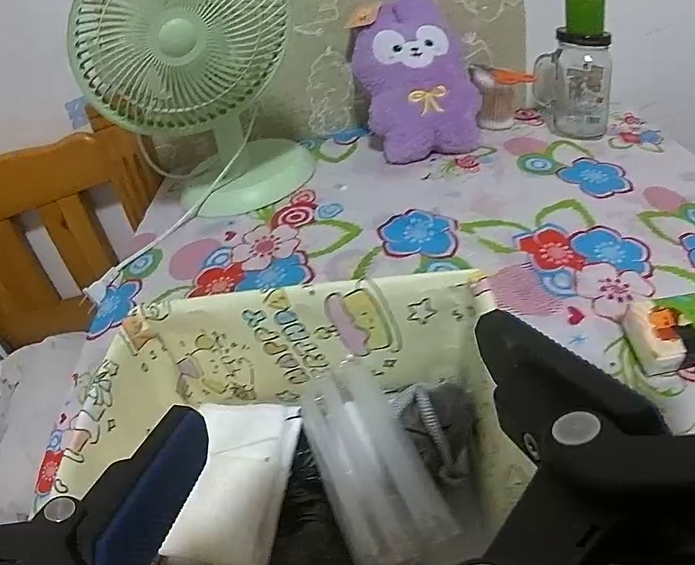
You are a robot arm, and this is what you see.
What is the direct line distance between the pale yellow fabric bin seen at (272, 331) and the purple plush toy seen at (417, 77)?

38.7 cm

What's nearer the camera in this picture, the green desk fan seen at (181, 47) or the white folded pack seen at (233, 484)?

the white folded pack

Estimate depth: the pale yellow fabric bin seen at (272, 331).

24.6 cm

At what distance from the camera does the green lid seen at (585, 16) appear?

44.5 cm

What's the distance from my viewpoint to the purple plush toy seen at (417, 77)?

50.5 cm

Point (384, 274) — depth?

39.2 cm

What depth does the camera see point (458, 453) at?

20.4 cm

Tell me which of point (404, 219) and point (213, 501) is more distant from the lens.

point (404, 219)

